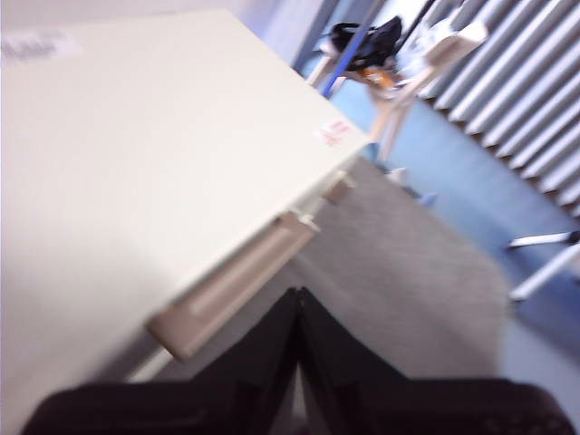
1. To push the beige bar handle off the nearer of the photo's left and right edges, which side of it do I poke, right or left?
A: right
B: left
A
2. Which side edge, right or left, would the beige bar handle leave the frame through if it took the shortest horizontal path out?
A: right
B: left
B
